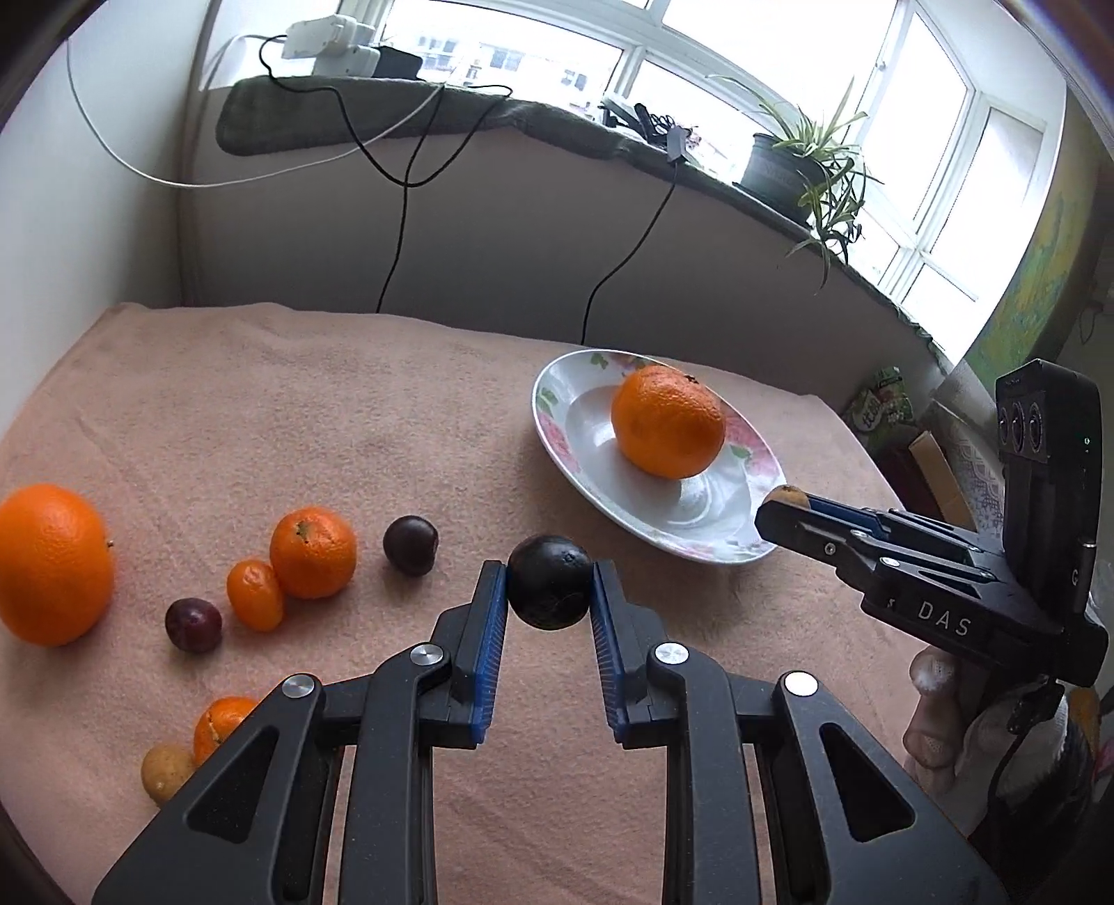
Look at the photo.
With a close-up lens at one fixed working distance, which of the small orange fruit at <667, 419> or the dark round fruit at <547, 570> would take more scanning to image completely?

the small orange fruit

When carrying the dark round fruit at <547, 570> past obstacles, does the arm need more clearance than with the small orange fruit at <667, 419>?

no

